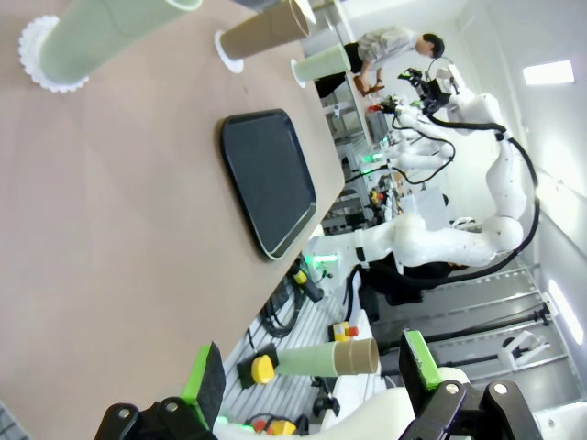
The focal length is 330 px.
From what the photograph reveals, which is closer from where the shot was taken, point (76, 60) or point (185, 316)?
point (76, 60)

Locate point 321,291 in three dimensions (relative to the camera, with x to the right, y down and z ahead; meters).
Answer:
(0.092, 0.207, 1.029)

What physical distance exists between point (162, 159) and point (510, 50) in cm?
416.5

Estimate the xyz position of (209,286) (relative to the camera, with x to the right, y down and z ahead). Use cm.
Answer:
(-10.9, 8.0, 42.8)

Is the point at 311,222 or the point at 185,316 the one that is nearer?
the point at 185,316

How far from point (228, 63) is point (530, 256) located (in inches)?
184.23

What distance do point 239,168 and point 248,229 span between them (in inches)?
4.10

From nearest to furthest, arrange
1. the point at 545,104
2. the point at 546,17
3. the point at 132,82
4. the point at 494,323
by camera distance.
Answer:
1. the point at 132,82
2. the point at 494,323
3. the point at 546,17
4. the point at 545,104

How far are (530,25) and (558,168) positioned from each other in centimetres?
152.9

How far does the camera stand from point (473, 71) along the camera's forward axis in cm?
403.3

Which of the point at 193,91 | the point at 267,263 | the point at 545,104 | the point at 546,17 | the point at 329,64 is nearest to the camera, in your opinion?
the point at 193,91

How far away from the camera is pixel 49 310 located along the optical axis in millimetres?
223

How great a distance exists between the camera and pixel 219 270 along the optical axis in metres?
0.46

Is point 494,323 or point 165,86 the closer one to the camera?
point 165,86

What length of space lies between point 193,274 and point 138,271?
0.296ft

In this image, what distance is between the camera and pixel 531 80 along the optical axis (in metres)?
2.67

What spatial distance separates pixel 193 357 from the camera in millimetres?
370

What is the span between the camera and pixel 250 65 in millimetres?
677

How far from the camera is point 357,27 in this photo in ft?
11.80

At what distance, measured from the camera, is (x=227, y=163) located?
513 mm

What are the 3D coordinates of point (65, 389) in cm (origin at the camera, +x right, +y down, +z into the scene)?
(-19.3, 13.9, 21.4)

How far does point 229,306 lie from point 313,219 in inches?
16.07

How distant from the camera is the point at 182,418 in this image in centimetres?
8.0
